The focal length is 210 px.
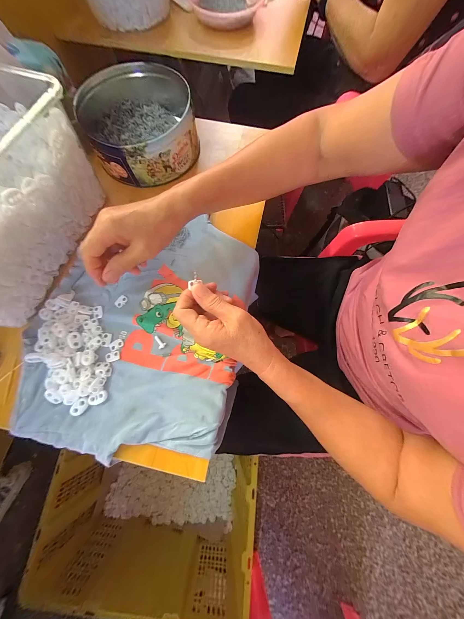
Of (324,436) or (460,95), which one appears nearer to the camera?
(460,95)

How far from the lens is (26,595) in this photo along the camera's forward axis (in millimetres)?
434

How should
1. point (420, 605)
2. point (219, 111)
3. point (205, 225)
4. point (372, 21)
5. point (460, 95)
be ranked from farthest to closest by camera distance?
point (219, 111) → point (420, 605) → point (372, 21) → point (205, 225) → point (460, 95)

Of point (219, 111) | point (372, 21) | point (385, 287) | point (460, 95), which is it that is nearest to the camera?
point (460, 95)

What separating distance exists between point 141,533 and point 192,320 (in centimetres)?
76.4

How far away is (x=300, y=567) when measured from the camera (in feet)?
2.085

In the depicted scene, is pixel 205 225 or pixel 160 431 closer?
pixel 160 431

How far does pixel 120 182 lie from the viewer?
1.195 feet

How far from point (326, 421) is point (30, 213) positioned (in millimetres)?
434

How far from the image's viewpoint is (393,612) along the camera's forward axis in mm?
609

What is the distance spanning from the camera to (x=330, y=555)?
644 millimetres

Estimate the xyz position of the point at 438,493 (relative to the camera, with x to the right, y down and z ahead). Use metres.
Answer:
(0.194, 0.173, 0.197)

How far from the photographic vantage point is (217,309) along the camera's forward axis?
23.7cm

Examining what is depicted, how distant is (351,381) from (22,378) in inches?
19.44

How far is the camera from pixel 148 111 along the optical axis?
1.294 ft

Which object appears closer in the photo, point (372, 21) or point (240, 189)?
point (240, 189)

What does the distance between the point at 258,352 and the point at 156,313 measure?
16.0 cm

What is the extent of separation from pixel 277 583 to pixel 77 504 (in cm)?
63.1

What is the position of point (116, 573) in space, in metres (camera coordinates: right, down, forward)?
(-0.274, 0.625, 0.491)

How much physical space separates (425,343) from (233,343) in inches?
7.20

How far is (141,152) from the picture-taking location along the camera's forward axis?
0.306 m

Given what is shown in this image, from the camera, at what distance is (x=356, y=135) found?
0.231m

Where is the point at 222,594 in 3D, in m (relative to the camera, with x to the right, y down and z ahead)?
(-0.023, 0.647, 0.473)
